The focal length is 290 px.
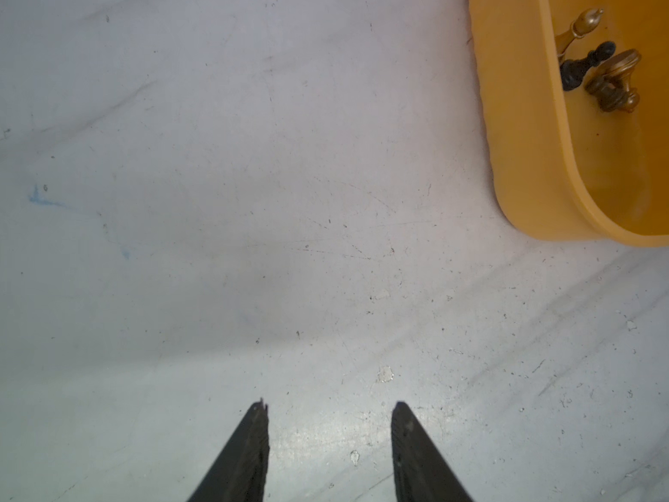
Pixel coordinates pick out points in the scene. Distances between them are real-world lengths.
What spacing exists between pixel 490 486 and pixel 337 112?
25.0 centimetres

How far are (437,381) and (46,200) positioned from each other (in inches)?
9.74

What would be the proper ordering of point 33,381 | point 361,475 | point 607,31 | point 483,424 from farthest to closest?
point 607,31 > point 483,424 > point 361,475 > point 33,381

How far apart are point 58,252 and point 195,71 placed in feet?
0.397

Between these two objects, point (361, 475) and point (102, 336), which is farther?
point (361, 475)

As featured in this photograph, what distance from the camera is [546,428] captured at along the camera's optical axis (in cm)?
20.9

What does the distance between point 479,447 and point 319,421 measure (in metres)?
0.109

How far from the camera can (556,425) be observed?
0.693ft

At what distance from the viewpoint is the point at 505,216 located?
213 mm

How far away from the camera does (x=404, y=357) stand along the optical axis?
0.188 metres

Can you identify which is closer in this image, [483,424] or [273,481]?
[273,481]

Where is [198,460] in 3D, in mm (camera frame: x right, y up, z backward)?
(-74, -107, -155)

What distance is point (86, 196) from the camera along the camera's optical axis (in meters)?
0.150

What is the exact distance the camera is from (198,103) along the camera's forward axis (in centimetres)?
16.8

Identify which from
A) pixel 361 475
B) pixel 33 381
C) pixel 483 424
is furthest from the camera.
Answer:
pixel 483 424

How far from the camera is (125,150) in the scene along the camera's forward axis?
0.513 feet

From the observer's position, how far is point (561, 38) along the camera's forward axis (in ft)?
0.694

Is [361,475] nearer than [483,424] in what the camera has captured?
Yes

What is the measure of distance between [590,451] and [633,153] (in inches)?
8.51

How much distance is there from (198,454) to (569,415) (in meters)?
0.248

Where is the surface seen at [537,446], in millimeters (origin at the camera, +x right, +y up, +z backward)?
(138, -126, -206)

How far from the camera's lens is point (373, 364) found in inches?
7.18

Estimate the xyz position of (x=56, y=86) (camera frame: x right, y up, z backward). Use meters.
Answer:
(-0.152, 0.084, -0.150)
